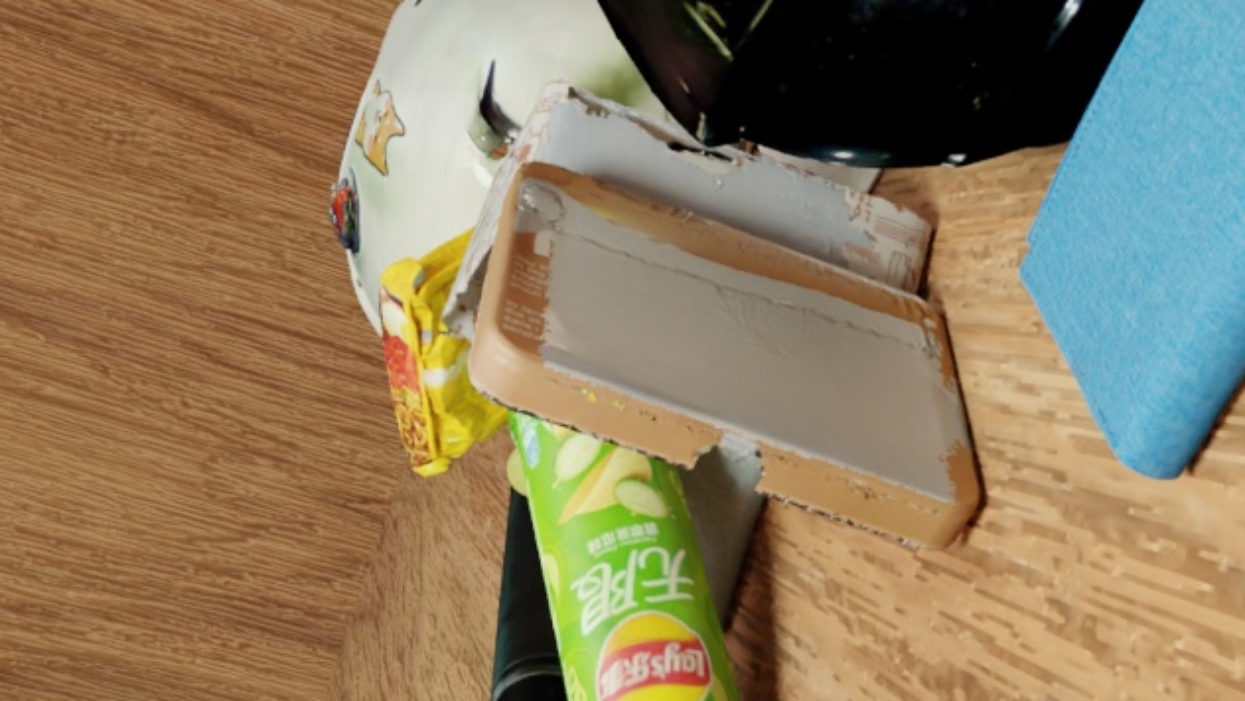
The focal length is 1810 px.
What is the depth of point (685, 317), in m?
0.639
